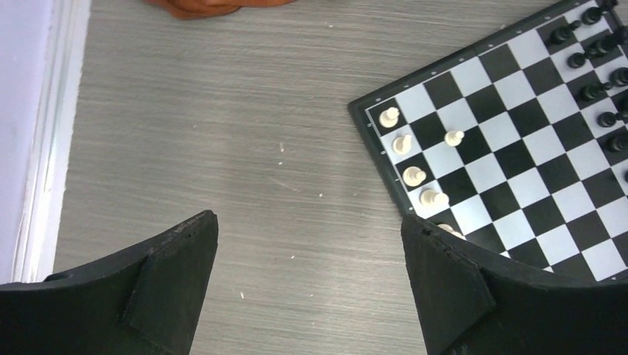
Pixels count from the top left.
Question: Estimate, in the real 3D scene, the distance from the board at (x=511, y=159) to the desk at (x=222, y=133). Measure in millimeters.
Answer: 304 mm

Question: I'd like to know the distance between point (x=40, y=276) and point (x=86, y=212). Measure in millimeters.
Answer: 90 mm

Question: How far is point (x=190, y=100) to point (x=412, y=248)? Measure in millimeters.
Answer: 312 mm

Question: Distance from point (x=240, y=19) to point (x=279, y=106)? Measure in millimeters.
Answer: 109 mm

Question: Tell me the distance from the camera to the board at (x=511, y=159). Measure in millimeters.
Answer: 321 mm

